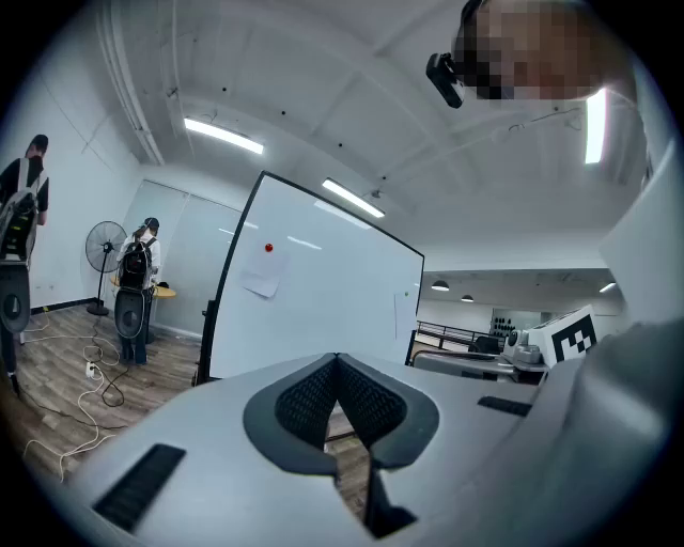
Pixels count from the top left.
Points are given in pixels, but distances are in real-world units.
What's the straight distance from the spot at (239, 255) over to the spot at (239, 150)?
Answer:
About 10.6 ft.
From the camera, how far is the spot at (220, 239)?
Answer:
Its depth is about 7.9 ft.
Work out how far the spot at (239, 150) is from the camera's viewpoint.
Answer:
Maybe 7.5 ft.
The spot at (239, 255) vs the spot at (404, 149): is the first one nearer the camera?
Answer:
yes
Depth estimate for the spot at (196, 233), please.
Answer:
Roughly 7.1 ft.
Relative to the camera, is the spot at (412, 208) nearer than the spot at (384, 402)?
Answer:
no
Can you estimate how far the spot at (220, 239) is from the spot at (404, 149)?
Answer:
I'd say 11.4 ft.
